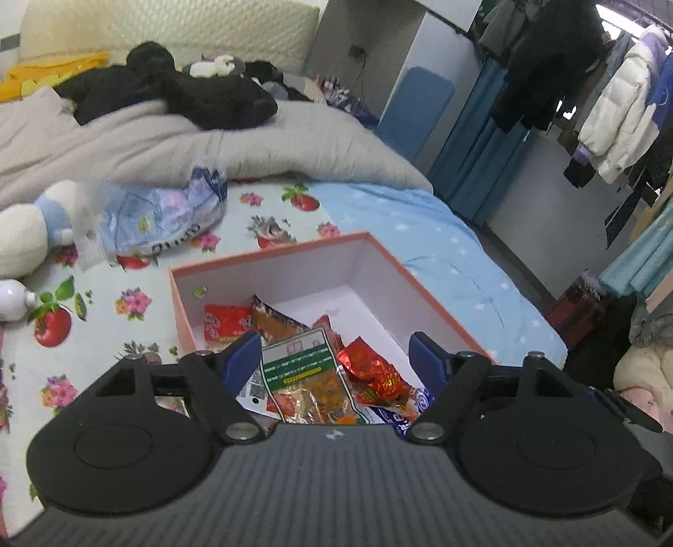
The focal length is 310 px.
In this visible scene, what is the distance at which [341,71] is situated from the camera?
1.85 meters

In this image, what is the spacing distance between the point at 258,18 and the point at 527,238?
2.29m

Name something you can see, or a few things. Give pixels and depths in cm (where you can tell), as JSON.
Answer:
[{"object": "white bottle", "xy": [13, 295]}, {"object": "crumpled blue bag", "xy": [168, 215], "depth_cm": 49.8}, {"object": "red foil packet", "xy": [370, 375], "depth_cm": 39.1}, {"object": "green label", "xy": [303, 375], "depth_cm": 35.5}, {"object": "plush toy", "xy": [25, 240]}, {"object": "orange-rimmed box", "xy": [269, 255], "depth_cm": 40.0}]

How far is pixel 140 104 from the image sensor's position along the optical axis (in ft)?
2.01

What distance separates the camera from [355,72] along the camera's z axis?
73.19 inches

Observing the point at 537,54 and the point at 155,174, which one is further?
the point at 537,54

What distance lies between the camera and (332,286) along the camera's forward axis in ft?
1.76

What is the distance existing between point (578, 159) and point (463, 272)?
707mm

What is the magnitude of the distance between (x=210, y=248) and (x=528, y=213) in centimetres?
218.3

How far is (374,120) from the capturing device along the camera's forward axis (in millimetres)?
1814

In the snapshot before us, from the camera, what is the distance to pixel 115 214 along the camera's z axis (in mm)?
440

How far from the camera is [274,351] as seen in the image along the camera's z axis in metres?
0.34

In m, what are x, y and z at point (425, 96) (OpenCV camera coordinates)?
(0.497, -0.933, 1.522)

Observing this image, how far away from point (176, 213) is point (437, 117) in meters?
1.48

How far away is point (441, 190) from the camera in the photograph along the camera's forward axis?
7.765ft

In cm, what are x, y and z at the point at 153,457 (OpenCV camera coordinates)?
(-3.5, 3.7, 4.5)

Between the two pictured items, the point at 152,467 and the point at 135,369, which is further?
the point at 135,369

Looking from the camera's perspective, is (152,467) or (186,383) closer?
(152,467)
